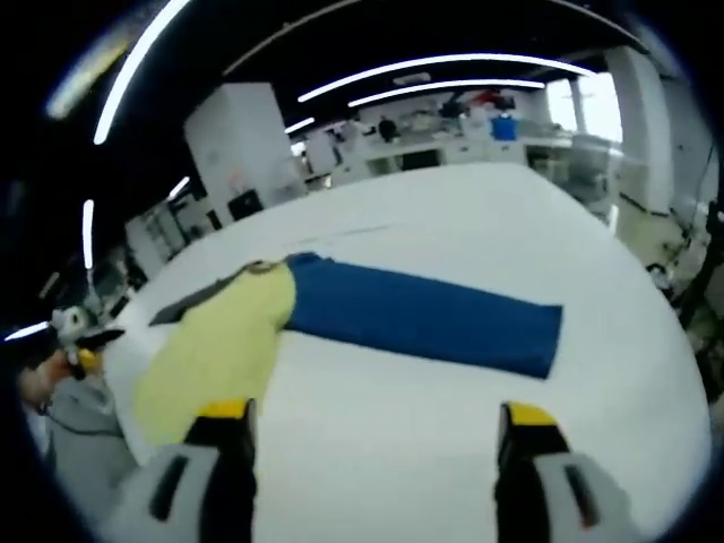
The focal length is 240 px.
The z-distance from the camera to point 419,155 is 9.4 ft.
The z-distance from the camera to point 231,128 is 6.5 ft.
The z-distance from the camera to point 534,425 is 0.2 ft.
